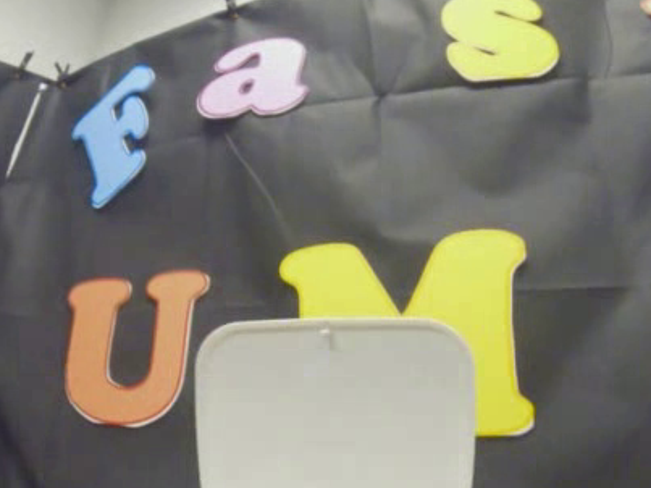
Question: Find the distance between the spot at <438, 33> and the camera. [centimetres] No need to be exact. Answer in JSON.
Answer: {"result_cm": 87}

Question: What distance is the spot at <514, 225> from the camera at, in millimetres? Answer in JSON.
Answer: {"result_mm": 688}

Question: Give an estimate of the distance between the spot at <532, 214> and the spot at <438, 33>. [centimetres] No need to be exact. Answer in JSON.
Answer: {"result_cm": 44}

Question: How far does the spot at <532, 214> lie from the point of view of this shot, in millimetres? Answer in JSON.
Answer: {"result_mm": 684}

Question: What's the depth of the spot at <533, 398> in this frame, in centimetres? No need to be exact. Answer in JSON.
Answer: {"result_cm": 59}

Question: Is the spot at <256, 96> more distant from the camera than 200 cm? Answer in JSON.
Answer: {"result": false}

